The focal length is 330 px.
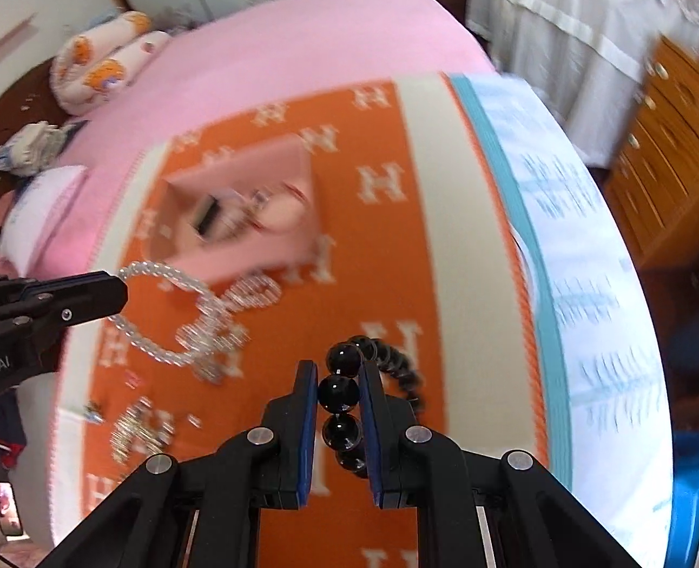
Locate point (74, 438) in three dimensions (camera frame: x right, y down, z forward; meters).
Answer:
(-0.313, 0.177, 0.250)

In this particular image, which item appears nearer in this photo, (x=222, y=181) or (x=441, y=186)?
(x=441, y=186)

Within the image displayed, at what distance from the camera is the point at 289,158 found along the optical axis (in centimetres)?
32.9

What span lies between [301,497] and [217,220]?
33.0cm

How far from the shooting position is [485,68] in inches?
23.88

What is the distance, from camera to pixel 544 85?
1070 millimetres

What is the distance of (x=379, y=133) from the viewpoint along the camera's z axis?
36.0 cm

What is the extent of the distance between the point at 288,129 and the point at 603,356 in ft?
1.420

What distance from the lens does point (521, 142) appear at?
1.049 ft

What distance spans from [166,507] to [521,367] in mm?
235

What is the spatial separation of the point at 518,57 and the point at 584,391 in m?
1.598

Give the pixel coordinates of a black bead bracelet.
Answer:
[397, 357]

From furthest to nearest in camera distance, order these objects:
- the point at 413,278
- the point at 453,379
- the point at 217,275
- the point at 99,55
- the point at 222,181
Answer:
1. the point at 99,55
2. the point at 222,181
3. the point at 217,275
4. the point at 413,278
5. the point at 453,379

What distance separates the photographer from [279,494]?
6.5 cm

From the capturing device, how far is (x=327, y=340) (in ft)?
0.843

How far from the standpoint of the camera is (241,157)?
0.325m

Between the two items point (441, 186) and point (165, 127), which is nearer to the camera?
point (441, 186)

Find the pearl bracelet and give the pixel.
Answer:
[156, 351]

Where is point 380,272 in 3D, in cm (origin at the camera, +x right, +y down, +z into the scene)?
(2.6, -1.0, 27.6)
